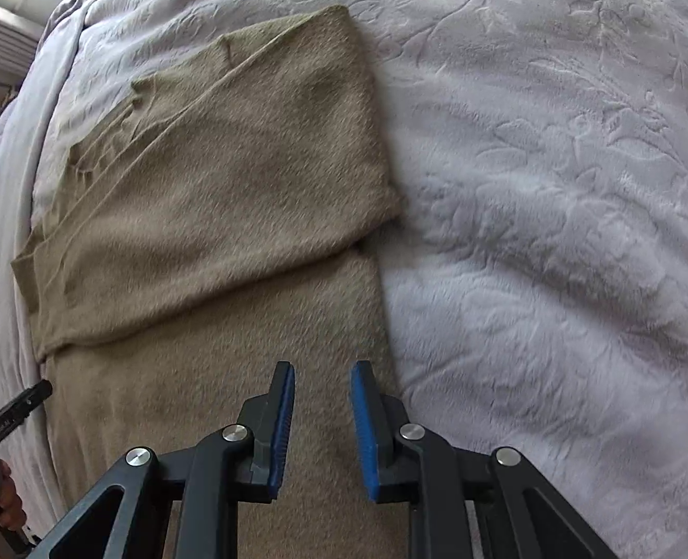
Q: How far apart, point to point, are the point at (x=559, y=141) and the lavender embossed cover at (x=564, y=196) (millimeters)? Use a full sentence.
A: A straight line from the point at (x=559, y=141) to the lavender embossed cover at (x=564, y=196) would be 30 mm long.
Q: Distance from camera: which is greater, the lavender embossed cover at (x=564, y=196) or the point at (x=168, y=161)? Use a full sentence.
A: Of the lavender embossed cover at (x=564, y=196) and the point at (x=168, y=161), the more remote from the camera is the point at (x=168, y=161).
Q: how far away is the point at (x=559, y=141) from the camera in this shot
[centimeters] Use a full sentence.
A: The distance between the lens and the point at (x=559, y=141) is 11.5 cm.
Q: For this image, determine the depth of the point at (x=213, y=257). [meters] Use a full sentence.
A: From the viewpoint of this photo, the point at (x=213, y=257) is 0.161 m away.
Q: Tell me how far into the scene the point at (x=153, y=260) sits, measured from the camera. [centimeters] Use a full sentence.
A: The point at (x=153, y=260) is at a depth of 17.0 cm.
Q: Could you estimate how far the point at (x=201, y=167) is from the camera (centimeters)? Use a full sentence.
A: The range from the camera to the point at (x=201, y=167) is 17.4 cm.
